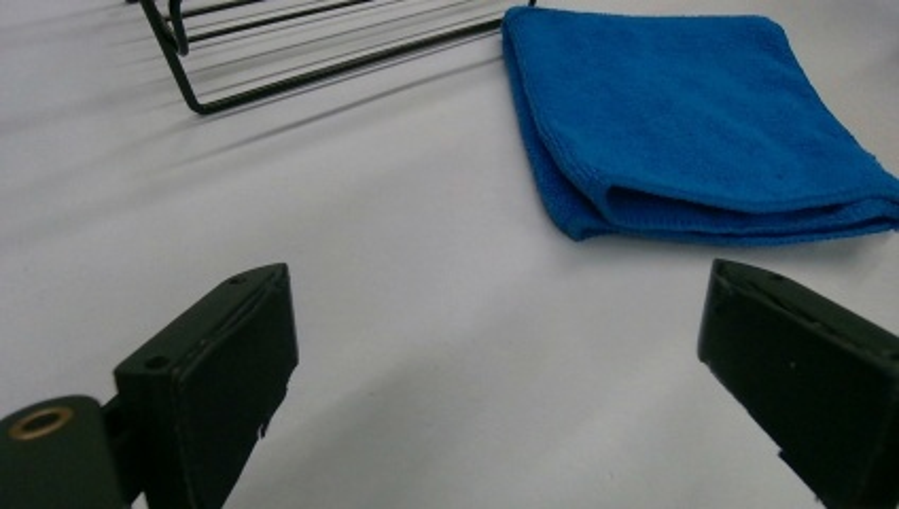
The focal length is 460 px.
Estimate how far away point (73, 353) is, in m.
0.135
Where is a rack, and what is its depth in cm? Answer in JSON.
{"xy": [319, 54], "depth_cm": 23.3}
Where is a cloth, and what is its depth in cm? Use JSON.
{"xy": [690, 117], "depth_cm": 21.3}
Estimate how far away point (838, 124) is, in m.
0.225
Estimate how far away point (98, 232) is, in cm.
15.9
